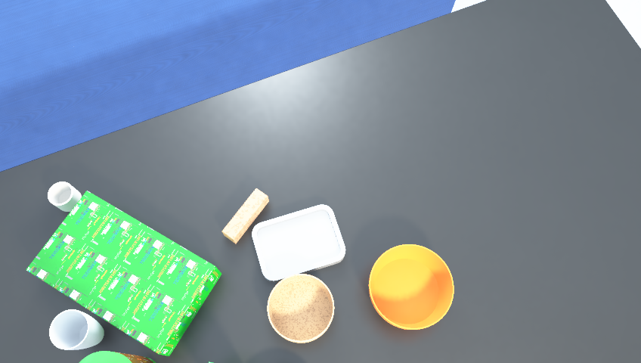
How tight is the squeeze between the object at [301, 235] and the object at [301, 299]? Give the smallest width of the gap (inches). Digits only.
0.2
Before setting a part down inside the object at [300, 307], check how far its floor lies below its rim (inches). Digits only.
1.5
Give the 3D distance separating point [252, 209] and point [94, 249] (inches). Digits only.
8.5
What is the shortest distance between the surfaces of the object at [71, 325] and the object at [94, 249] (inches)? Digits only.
0.2
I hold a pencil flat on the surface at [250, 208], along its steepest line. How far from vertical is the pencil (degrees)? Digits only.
89
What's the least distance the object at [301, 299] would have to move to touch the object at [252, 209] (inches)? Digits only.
3.6
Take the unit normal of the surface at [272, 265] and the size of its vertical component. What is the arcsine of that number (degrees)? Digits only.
90
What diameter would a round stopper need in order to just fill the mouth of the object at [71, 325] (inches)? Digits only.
1.8
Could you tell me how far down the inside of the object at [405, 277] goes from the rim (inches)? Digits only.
1.6
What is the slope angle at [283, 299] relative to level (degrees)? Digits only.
0
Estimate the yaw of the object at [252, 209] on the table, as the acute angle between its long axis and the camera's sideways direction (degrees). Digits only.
55
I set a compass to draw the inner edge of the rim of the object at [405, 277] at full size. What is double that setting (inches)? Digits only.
4.3
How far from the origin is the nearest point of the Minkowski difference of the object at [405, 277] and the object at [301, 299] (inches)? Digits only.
1.9
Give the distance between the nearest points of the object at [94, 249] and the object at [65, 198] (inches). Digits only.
1.0
